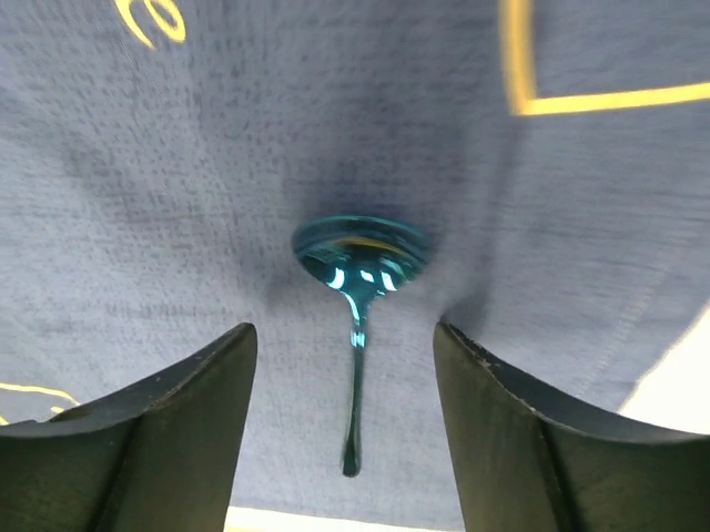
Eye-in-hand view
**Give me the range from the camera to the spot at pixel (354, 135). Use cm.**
It's 11.4 cm away.

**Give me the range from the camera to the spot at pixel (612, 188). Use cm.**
It's 11.5 cm away.

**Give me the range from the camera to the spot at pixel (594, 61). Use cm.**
It's 9.5 cm away.

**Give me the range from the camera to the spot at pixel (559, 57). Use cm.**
It's 9.6 cm away.

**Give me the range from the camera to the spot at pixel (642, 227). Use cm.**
It's 12.2 cm away.

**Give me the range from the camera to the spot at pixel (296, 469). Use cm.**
It's 26.9 cm away.

